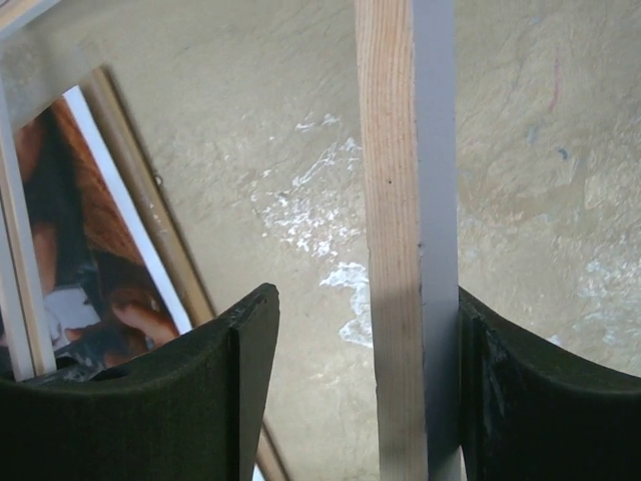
**Question:** Could you estimate how far the spot at (x=244, y=401) is from the camera?
**Answer:** 10.8cm

**Question:** Could you estimate how far the spot at (x=40, y=143) is from the camera?
**Answer:** 34.4cm

**Question:** Could you estimate how far the spot at (x=623, y=270) is from the camera?
**Answer:** 20.5cm

